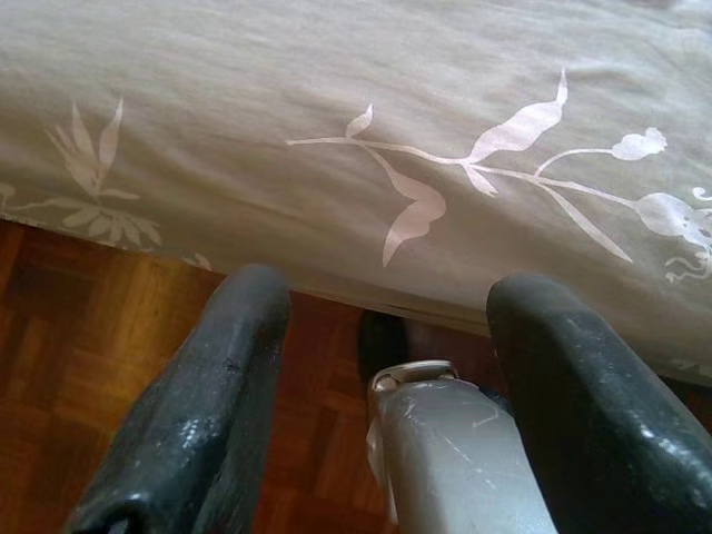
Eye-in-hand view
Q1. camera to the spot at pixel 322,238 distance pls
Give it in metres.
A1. About 0.265 metres.

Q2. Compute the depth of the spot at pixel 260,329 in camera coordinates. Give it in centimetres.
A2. About 7.4 centimetres.

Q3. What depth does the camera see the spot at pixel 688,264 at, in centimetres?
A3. About 22.7 centimetres.

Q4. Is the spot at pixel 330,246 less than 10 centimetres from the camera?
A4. No.

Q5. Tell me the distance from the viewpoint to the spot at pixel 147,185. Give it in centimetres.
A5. About 26.6 centimetres.

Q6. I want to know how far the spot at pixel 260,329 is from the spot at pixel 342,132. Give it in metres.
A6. About 0.181 metres.

